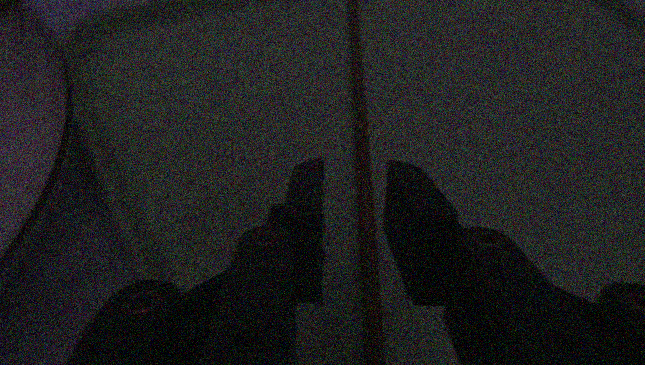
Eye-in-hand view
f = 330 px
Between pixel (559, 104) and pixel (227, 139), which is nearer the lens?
pixel (227, 139)

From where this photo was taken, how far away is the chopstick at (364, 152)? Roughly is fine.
184 mm

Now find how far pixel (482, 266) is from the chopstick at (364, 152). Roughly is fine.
125 mm

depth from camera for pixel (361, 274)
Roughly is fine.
157 mm

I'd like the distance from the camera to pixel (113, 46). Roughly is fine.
193 mm

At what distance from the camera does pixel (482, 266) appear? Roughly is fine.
63 mm

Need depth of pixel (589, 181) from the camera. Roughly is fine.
201 mm

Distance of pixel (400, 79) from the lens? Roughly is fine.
215 mm

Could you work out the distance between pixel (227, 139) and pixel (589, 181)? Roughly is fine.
218 mm

